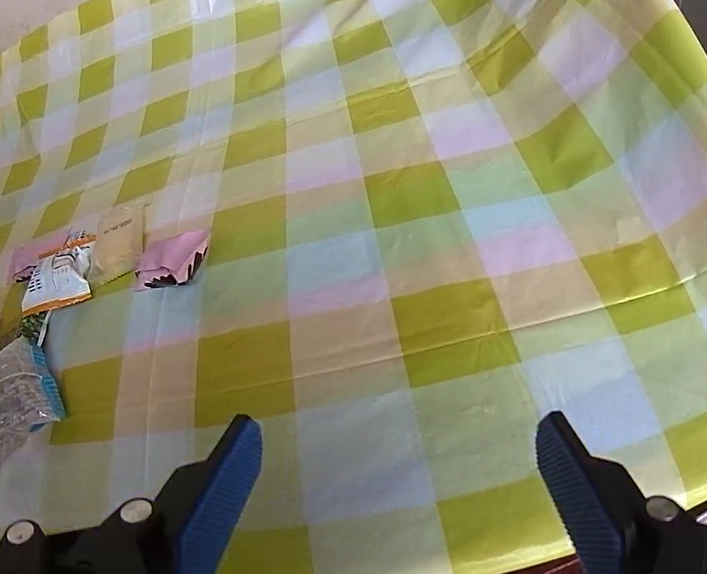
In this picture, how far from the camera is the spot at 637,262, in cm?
about 22.4cm
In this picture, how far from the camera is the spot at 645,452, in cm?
about 16.3cm
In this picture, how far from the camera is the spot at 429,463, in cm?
about 18.4cm
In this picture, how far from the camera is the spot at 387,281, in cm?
about 25.2cm
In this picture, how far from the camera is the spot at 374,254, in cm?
about 26.7cm
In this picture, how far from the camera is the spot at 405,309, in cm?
about 23.8cm
